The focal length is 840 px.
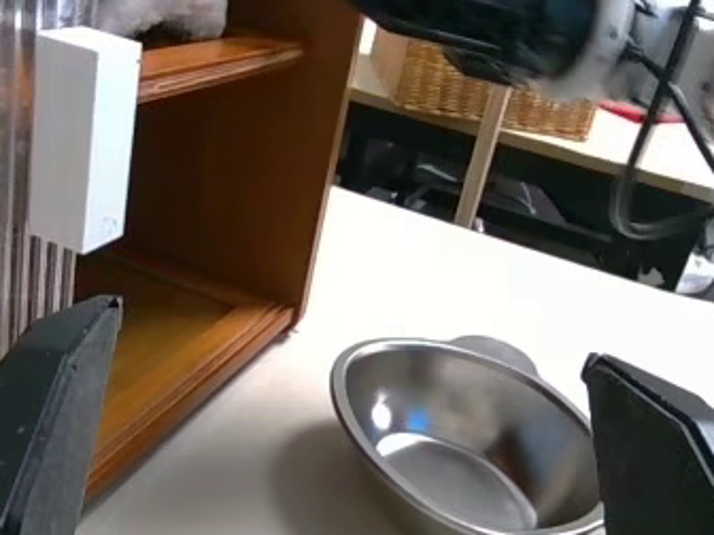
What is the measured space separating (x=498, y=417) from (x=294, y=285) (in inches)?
5.45

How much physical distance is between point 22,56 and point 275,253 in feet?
0.91

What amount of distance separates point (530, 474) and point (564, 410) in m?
0.03

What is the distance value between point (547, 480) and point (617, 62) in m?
0.19

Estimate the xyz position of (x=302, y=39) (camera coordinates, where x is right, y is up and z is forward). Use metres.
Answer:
(-0.026, 0.109, 0.401)

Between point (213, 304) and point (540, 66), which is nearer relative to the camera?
point (540, 66)

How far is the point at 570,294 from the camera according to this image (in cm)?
65.0

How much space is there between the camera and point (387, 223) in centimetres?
71.0

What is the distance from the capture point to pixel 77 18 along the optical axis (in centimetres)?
21.3

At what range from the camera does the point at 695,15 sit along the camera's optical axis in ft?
1.16

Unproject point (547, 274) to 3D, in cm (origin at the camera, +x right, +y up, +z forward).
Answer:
(15.0, -0.6, 67.5)

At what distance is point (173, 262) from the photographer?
0.49m

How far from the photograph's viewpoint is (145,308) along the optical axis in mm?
445

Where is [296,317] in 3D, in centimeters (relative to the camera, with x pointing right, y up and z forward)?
(-3.5, -2.9, 48.3)

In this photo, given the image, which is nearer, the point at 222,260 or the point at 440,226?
the point at 222,260

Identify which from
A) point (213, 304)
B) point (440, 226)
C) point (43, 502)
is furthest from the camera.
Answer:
point (440, 226)

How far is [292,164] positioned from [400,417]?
0.14m

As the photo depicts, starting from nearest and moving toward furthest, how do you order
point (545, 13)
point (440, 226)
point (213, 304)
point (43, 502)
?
point (43, 502) → point (545, 13) → point (213, 304) → point (440, 226)

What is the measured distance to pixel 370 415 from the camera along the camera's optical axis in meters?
0.40

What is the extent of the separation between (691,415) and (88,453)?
67 millimetres

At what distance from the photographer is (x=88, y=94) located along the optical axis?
0.664 ft

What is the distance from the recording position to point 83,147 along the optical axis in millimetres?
207
